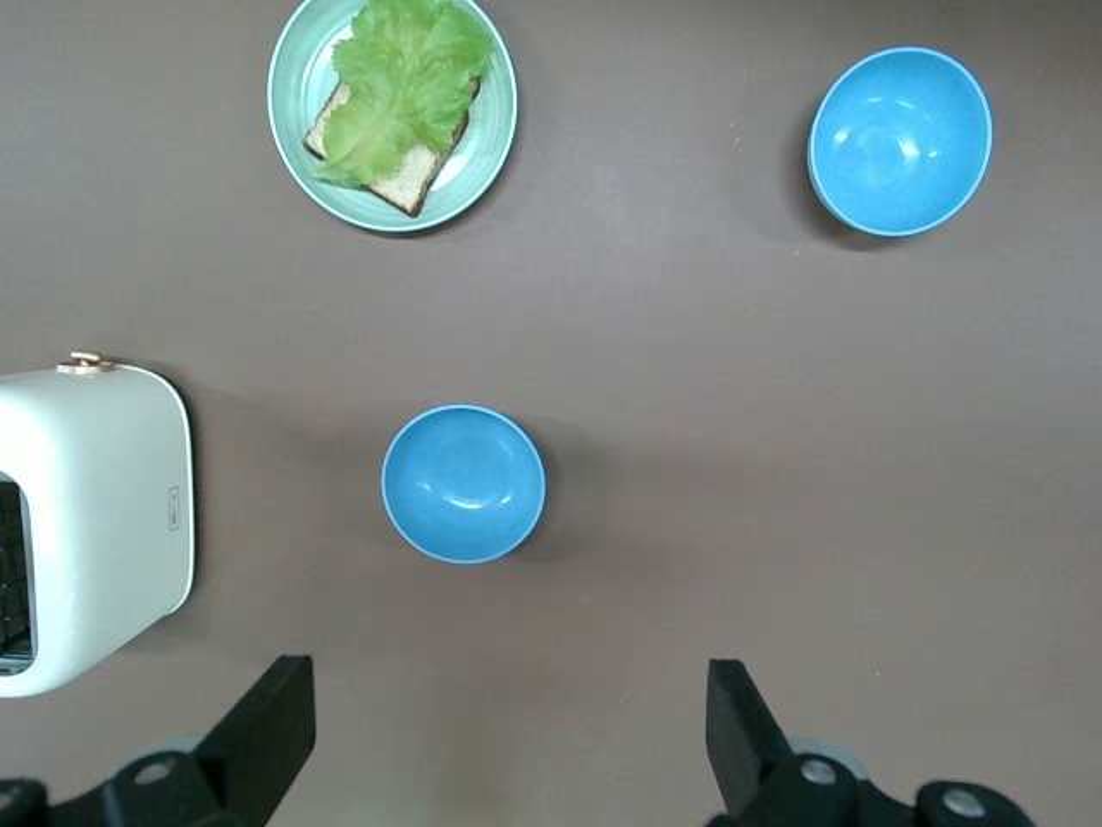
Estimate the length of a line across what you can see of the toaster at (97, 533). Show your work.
Real span ≈ 24.5 cm
Edges: (97, 355), (97, 662)
Span in pixels = 662 − 355 = 307 px
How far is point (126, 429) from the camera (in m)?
0.516
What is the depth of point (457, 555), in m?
0.561
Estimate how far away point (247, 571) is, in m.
0.623
